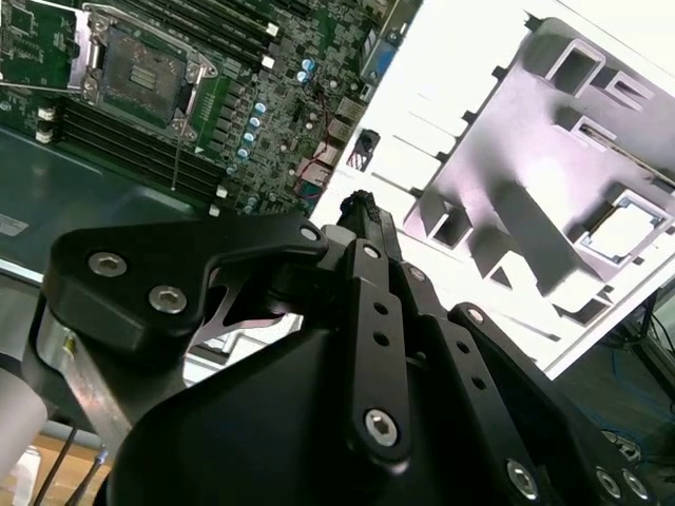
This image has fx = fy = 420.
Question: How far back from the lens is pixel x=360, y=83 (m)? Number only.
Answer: 0.316

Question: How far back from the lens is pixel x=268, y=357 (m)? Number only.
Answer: 0.078

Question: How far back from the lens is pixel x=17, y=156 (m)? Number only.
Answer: 0.328

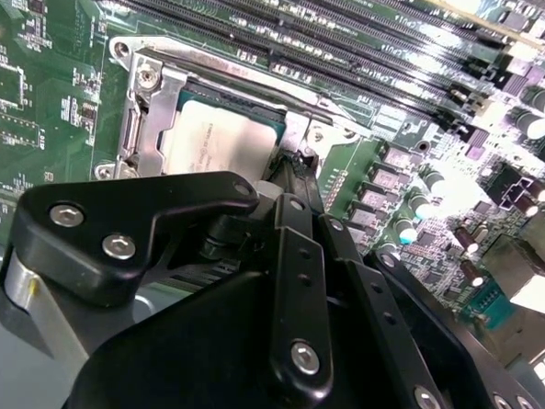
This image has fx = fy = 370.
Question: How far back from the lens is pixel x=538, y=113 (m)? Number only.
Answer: 0.142

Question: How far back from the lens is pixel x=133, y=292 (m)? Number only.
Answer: 0.076

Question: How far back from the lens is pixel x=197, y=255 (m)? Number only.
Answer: 0.110

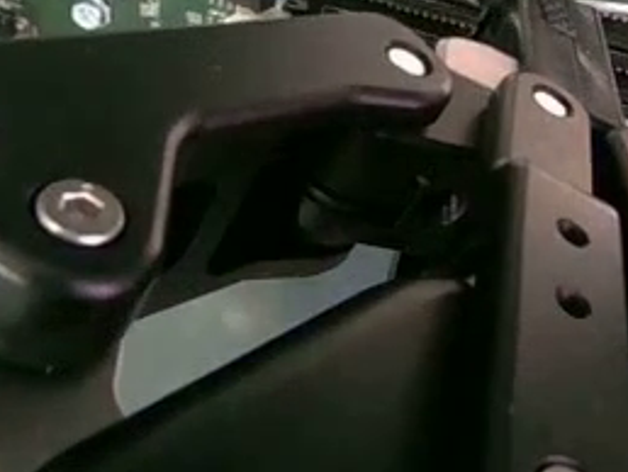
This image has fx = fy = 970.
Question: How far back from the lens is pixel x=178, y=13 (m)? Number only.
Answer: 0.190

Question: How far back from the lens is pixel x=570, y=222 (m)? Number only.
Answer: 0.095

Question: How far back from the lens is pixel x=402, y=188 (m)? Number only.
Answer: 0.113

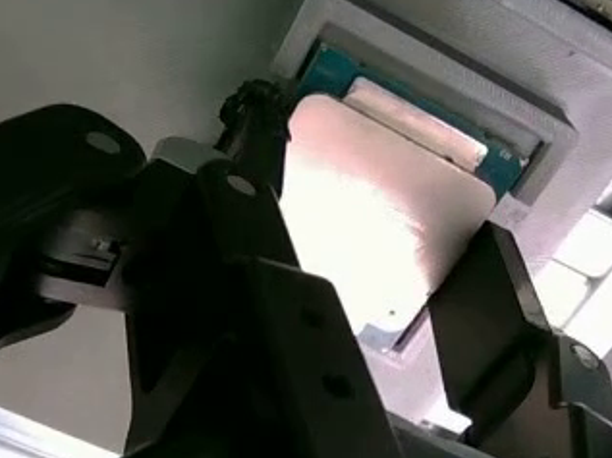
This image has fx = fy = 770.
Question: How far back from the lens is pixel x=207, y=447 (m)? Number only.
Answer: 0.079

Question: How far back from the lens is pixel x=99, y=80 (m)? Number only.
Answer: 0.157

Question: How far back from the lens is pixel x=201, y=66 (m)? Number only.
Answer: 0.155

